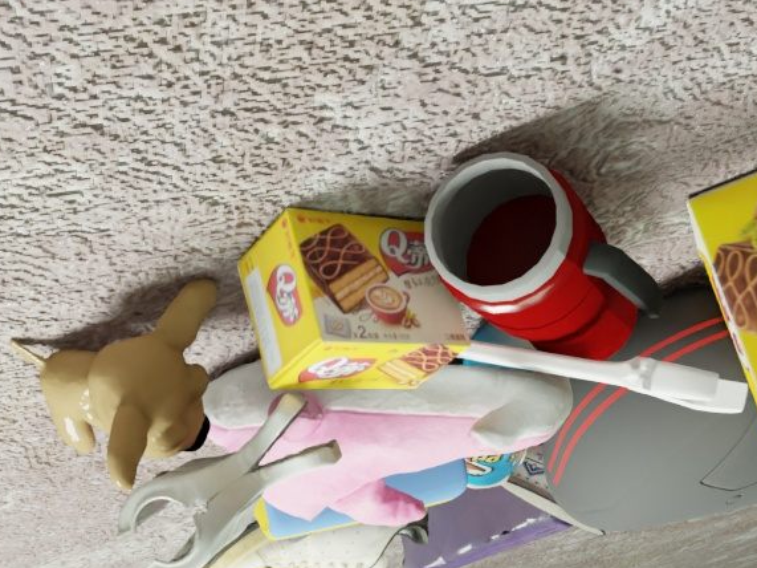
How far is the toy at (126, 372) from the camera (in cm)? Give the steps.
Edge pixels: (15, 351), (217, 284)
Real size across the view ≈ 12.6 cm
Size in pixels = √((217 - 15)² + (351 - 284)²) = 213 px
Focal length ≈ 1220 px
Depth = focal length × real size / size in pixels = 1220 × 12.6 / 213 = 72.2 cm
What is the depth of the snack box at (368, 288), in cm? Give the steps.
Edge pixels: (245, 301), (458, 302)
Real size across the view ≈ 12.0 cm
Size in pixels = √((458 - 245)² + (302 - 301)²) = 213 px
Depth = focal length × real size / size in pixels = 1220 × 12.0 / 213 = 68.7 cm
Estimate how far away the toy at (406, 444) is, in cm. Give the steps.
Edge pixels: (203, 410), (569, 414)
Real size across the view ≈ 24.4 cm
Size in pixels = √((569 - 203)² + (414 - 410)²) = 366 px
Depth = focal length × real size / size in pixels = 1220 × 24.4 / 366 = 81.3 cm
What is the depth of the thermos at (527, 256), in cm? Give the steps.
Edge pixels: (449, 176), (622, 347)
Real size across the view ≈ 14.2 cm
Size in pixels = √((622 - 449)² + (347 - 176)²) = 243 px
Depth = focal length × real size / size in pixels = 1220 × 14.2 / 243 = 71.3 cm
